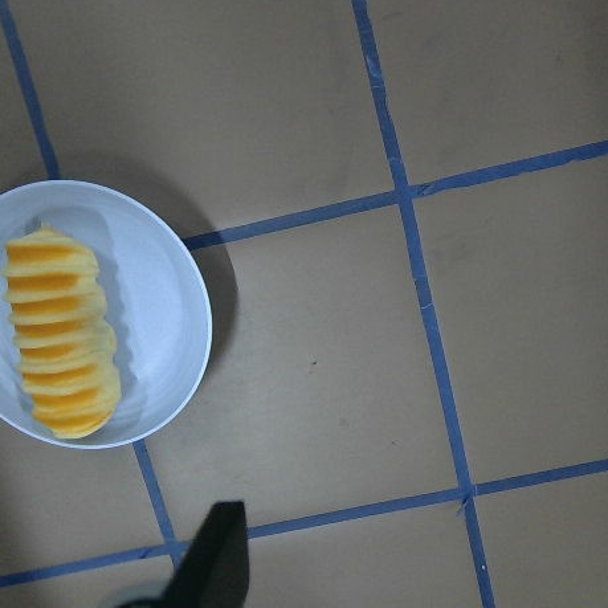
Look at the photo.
the bread max extent (cm) = 15.3
camera-to-bread distance (cm) = 42.9
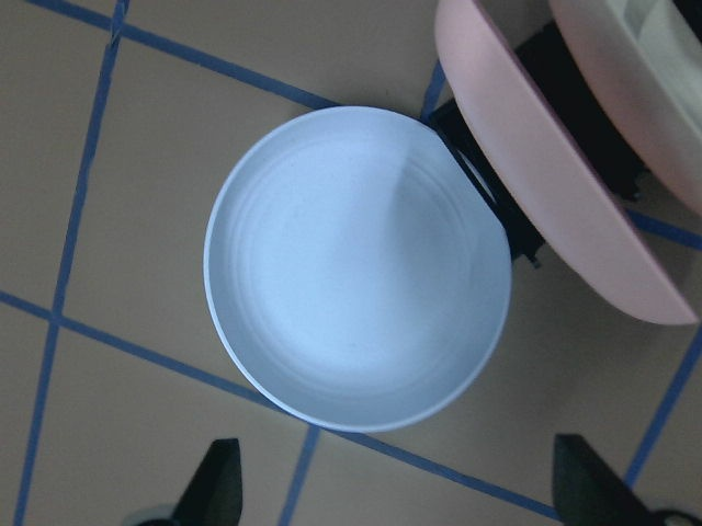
camera-to-plate at [359, 265] distance (cm) = 36.6
